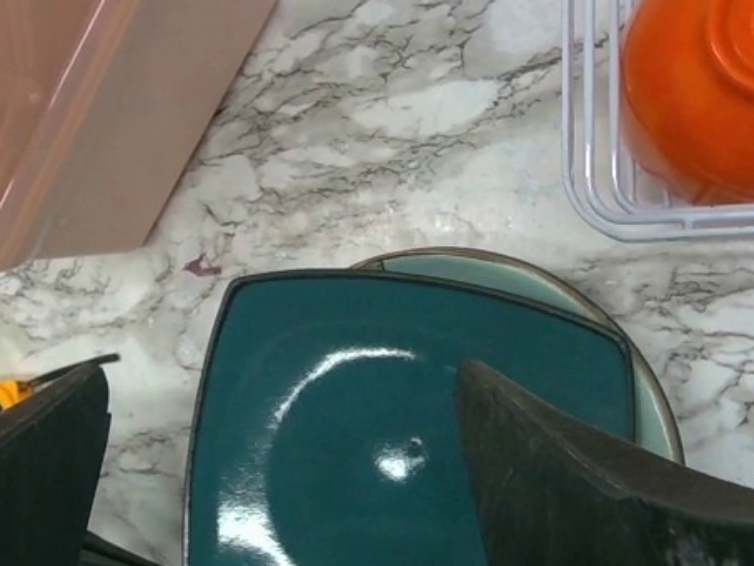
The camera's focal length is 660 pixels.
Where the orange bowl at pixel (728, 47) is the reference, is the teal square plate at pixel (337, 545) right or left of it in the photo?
Left.
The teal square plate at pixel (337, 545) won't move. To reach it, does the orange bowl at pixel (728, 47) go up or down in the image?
Down.
